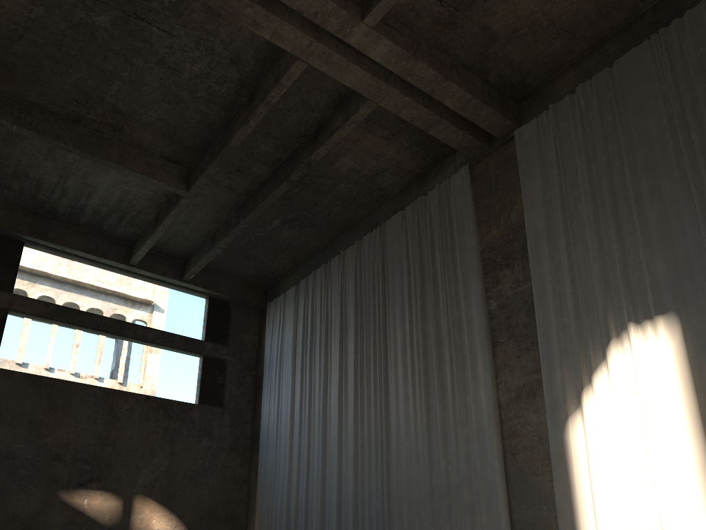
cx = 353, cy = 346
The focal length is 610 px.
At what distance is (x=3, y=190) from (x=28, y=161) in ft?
4.80

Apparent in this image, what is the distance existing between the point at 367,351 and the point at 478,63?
5.80 m

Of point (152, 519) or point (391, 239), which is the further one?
point (152, 519)

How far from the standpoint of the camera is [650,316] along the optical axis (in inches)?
312

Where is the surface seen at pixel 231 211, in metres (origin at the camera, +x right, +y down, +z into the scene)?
(-2.85, -3.17, 14.19)

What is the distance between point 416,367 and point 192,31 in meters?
6.81

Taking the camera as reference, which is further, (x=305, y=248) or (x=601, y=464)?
(x=305, y=248)

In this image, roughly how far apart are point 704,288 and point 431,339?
485 cm

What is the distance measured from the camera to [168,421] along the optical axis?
1514 centimetres

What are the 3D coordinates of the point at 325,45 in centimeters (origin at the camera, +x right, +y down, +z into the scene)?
(-42, -459, 924)

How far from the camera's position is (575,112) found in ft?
31.9

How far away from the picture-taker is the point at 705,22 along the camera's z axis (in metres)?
8.22

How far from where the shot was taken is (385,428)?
11676mm

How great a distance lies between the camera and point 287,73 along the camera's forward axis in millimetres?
9703

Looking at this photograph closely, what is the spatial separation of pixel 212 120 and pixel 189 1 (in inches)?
98.8

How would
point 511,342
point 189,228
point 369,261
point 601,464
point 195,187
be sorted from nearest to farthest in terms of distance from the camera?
1. point 601,464
2. point 511,342
3. point 195,187
4. point 369,261
5. point 189,228

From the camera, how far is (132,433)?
14.5 m

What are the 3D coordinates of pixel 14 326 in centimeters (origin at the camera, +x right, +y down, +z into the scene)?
(-2179, -134, 3896)

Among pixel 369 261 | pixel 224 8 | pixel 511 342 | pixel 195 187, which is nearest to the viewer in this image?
pixel 224 8

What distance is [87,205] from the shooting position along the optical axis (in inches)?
551

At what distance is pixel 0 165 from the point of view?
1267cm

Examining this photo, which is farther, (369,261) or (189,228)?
(189,228)

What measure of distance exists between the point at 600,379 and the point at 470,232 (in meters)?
3.94
